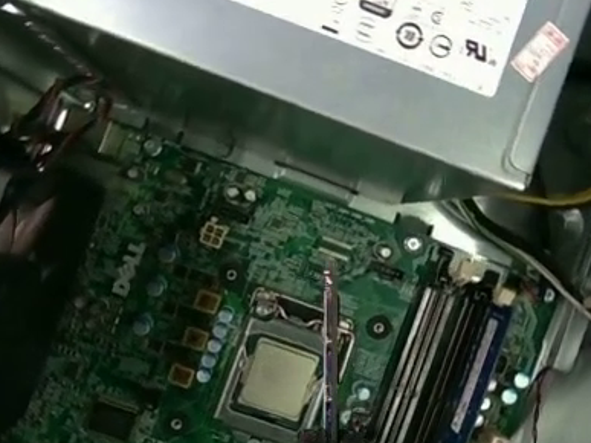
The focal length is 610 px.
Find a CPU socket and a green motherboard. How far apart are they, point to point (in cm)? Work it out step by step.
CPU socket: pixel (272, 393), depth: about 28.3 cm
Green motherboard: pixel (180, 384), depth: about 27.9 cm
Offset across the image: about 4.2 cm
Depth offset = 28.3 - 27.9 = 0.4 cm
Total distance = sqrt(offset across the image^2 + depth offset^2) = sqrt(4.2^2 + 0.4^2) = 4.2 cm
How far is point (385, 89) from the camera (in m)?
0.15
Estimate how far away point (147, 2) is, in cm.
14.6
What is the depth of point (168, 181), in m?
0.29
